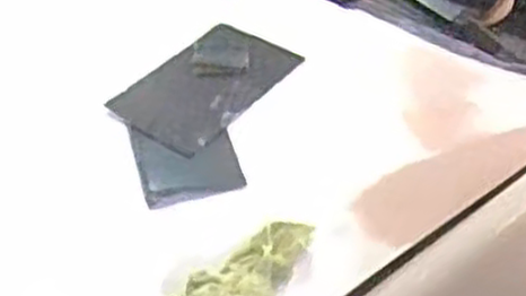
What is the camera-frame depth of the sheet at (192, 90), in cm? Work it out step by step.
Edge pixels: (105, 104), (303, 58)
Real span across the view ≈ 25.6 cm
Span in the image = √((303 - 105)² + (104 - 58)²) = 203 px
Focal length ≈ 850 px
Depth = focal length · real span / span in the image = 850 · 25.6 / 203 = 107.2 cm
